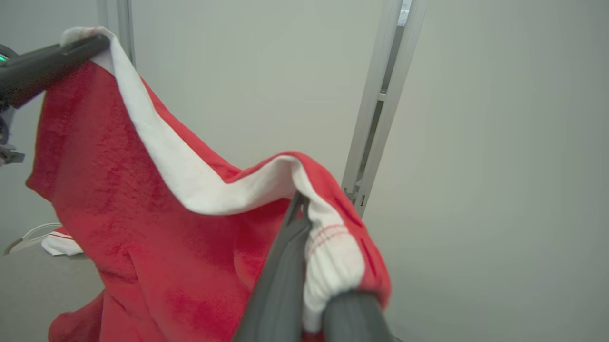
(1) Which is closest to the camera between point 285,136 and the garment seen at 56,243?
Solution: the garment seen at 56,243
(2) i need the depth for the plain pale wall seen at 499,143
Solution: 46.1 centimeters
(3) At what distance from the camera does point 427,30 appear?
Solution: 47.0 centimeters
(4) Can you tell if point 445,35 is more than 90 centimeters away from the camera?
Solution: no
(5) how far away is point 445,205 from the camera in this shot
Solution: 54.1 centimeters
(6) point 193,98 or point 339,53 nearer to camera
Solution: point 339,53
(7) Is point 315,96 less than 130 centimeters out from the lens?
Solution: yes
